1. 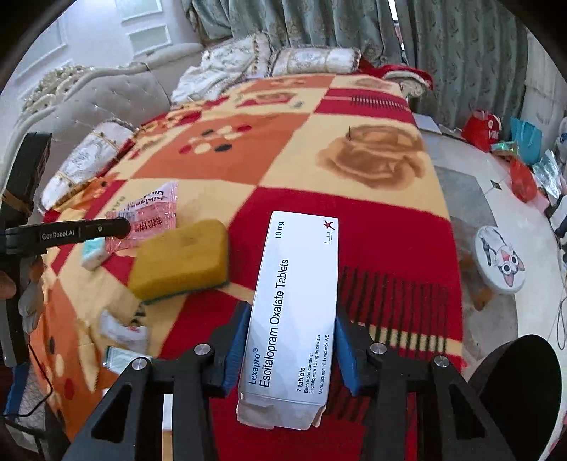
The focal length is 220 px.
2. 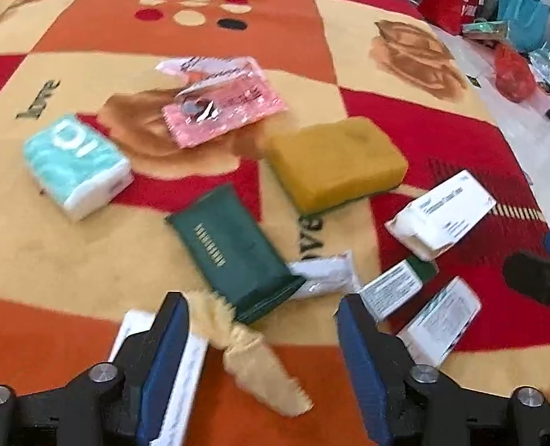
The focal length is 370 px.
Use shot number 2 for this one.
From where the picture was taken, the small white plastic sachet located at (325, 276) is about 22.3 centimetres away.
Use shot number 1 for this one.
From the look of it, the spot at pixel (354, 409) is 11.1 centimetres from the camera.
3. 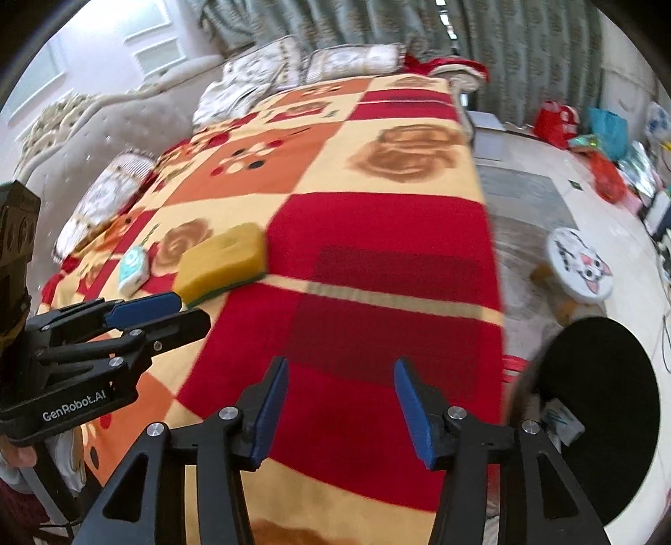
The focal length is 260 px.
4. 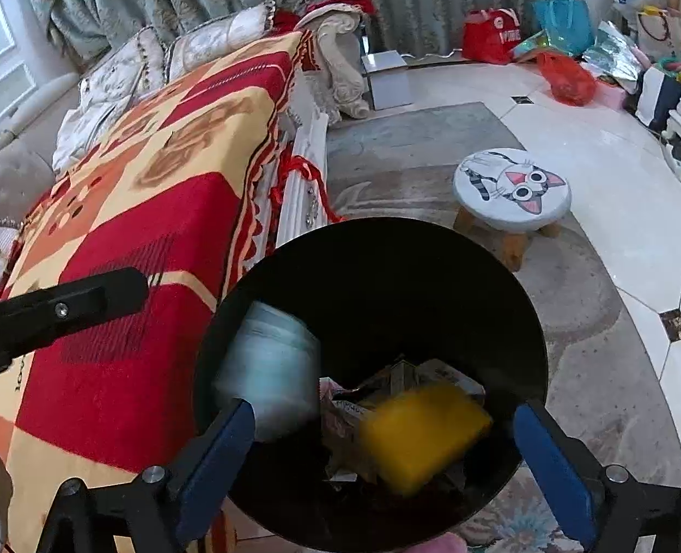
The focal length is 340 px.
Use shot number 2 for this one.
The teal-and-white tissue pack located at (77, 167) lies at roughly 21.9 centimetres from the camera.
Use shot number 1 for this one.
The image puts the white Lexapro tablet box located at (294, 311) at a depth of 10.4 centimetres.
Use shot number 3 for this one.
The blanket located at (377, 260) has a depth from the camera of 21.6 centimetres.
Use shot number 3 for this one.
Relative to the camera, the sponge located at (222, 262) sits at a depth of 21.8 centimetres.
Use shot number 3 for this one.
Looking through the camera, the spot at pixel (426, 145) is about 31.1 centimetres away.
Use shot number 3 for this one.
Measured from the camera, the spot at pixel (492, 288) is 17.9 centimetres away.
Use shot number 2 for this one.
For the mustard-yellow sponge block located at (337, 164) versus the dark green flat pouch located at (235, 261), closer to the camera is the dark green flat pouch.
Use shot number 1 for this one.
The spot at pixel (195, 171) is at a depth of 31.1 centimetres.
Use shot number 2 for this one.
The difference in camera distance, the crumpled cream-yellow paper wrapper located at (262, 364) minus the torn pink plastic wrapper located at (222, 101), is -10.3 centimetres.
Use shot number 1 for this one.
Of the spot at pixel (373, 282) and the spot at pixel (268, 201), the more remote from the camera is the spot at pixel (268, 201).
